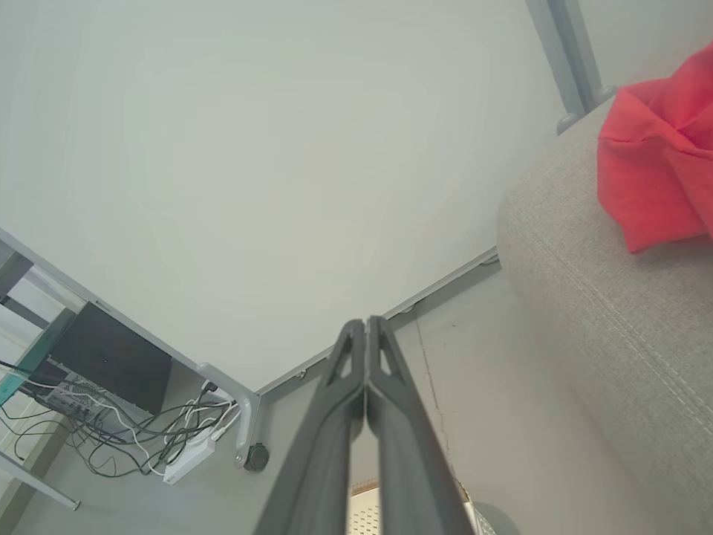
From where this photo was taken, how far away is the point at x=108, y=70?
Its depth is about 0.582 m.
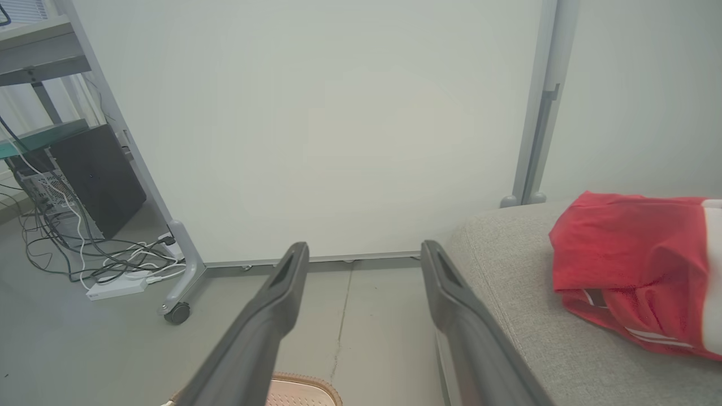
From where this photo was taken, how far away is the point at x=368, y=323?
Its depth is about 0.702 m.
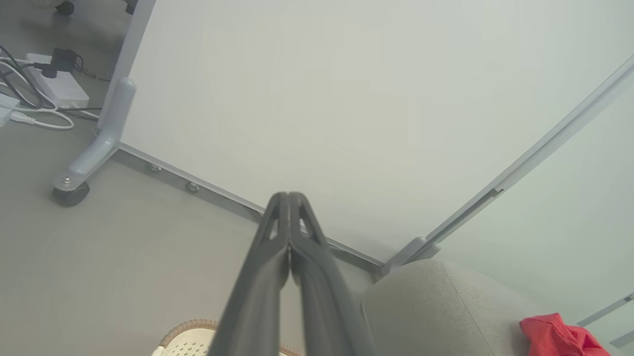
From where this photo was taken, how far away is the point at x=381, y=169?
Its depth is about 0.815 m.
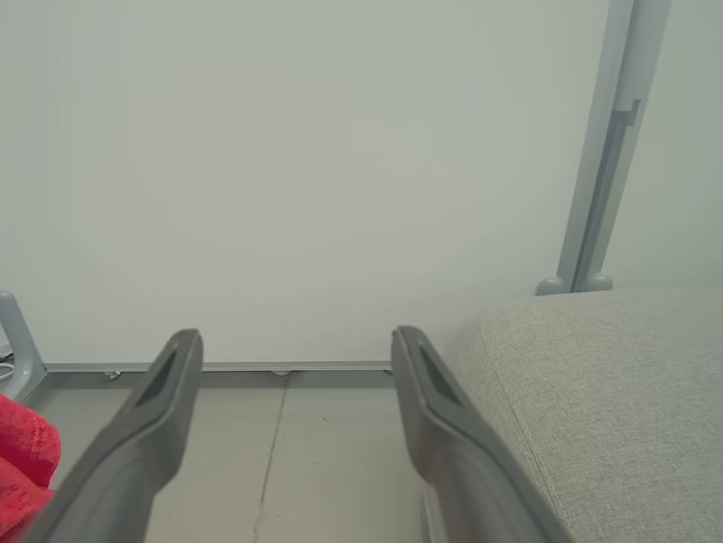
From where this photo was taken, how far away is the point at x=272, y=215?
Its depth is about 0.736 m.
